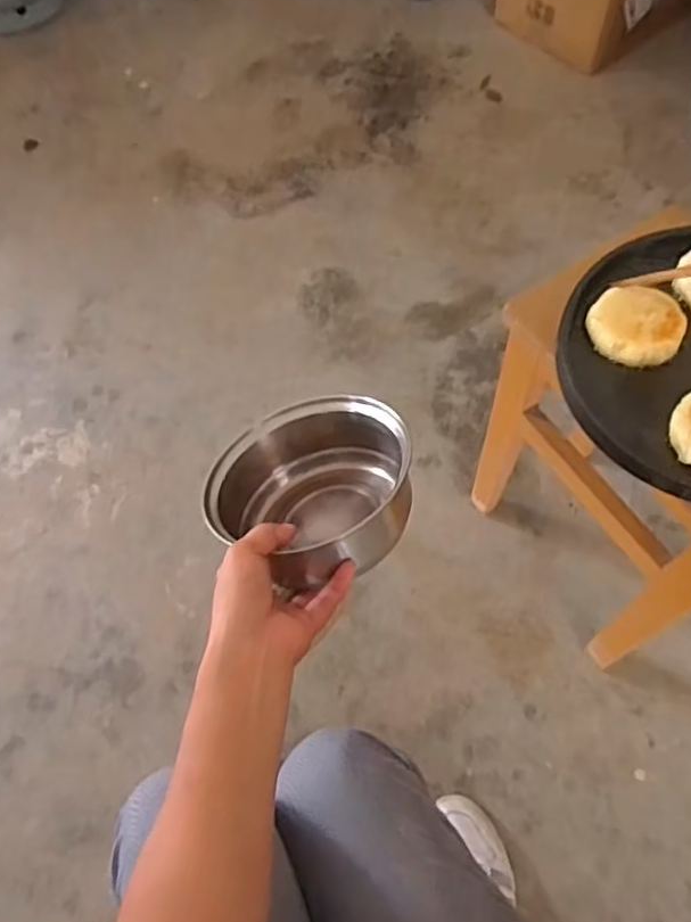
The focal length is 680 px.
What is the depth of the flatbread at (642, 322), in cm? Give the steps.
Endpoints: (585, 326), (688, 326)
Actual size ≈ 8.1 cm
Apparent size = 688 − 585 = 103 px
Distance from the camera = focal length × actual size / apparent size = 680 × 8.1 / 103 = 53.5 cm
